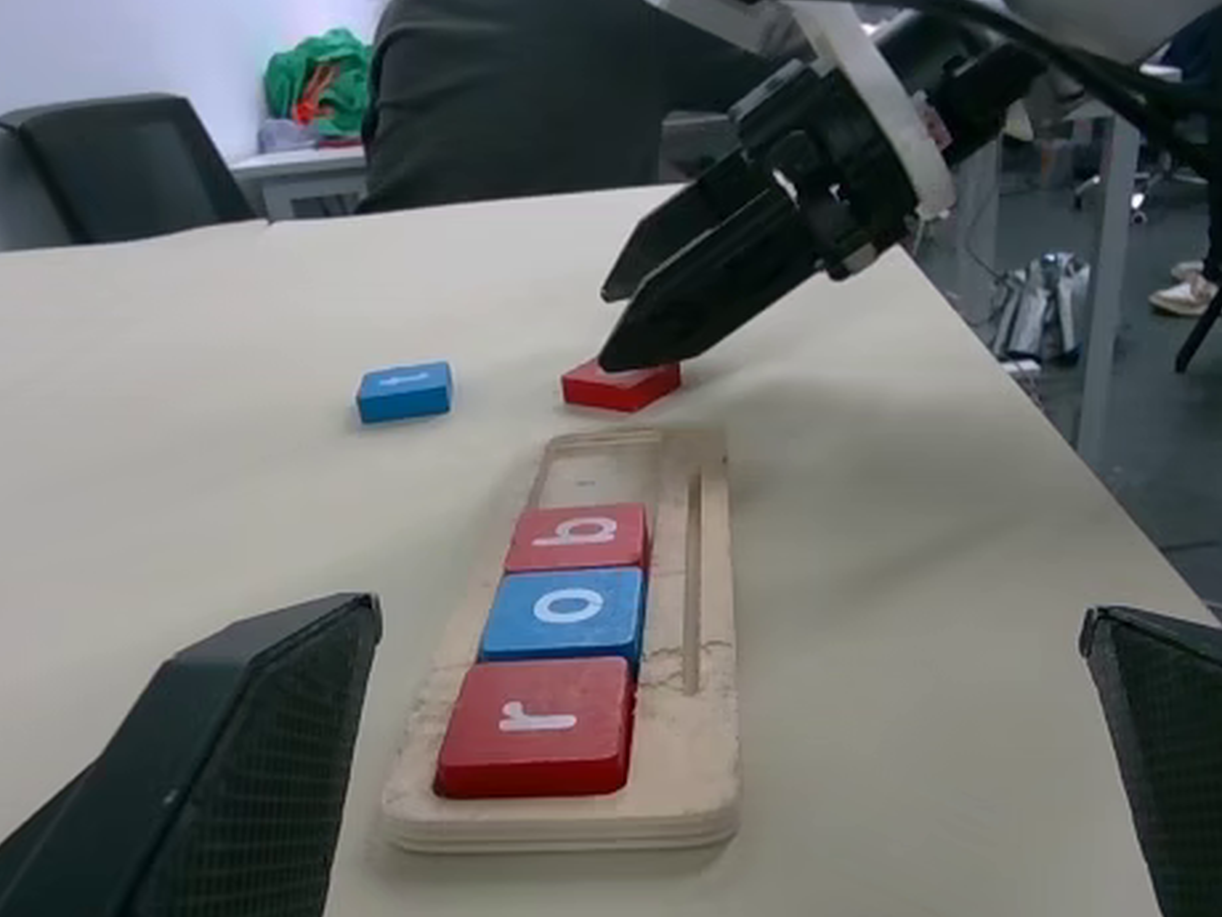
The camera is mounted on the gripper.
[request] Looking at the red block at (537, 726), how wide is it? [millimetres] Digits only.
[reply] 31
[request] So how far is the red block at (537, 726) from the blue block at (548, 612)? [millimetres] Digits only.
[reply] 37
[request] The blue block at (548, 612) or the red block at (537, 726): which one is farther away from the camera?
[reply] blue block
